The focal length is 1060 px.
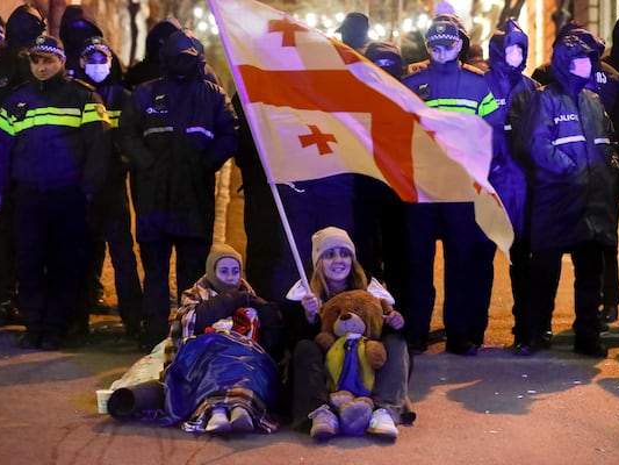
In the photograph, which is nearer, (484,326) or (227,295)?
(227,295)

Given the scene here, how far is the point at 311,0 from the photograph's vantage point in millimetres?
28829

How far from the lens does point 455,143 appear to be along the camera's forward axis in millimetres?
5638

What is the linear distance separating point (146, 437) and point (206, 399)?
14.3 inches

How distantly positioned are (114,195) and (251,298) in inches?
85.8

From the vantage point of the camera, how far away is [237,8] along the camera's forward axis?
5.59m

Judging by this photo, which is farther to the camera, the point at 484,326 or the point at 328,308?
the point at 484,326

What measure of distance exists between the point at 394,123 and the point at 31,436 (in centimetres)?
246

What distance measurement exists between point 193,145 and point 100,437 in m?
2.61

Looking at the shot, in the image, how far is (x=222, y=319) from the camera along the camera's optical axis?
592 cm

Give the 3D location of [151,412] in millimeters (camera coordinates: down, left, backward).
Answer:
(961, 846, -5679)

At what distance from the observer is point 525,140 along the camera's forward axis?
289 inches

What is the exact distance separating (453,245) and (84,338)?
2.78m

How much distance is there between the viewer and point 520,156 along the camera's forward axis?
24.3 ft

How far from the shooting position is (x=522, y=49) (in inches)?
302

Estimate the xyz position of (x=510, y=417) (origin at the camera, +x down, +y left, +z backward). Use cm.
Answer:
(102, -111, -586)

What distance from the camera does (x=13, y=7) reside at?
50.5 ft

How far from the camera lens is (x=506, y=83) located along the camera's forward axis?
7.72 m

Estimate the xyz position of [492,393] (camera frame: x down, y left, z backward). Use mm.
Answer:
(972, -1109, -6417)

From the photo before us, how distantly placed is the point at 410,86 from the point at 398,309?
164cm

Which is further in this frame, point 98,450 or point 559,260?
point 559,260
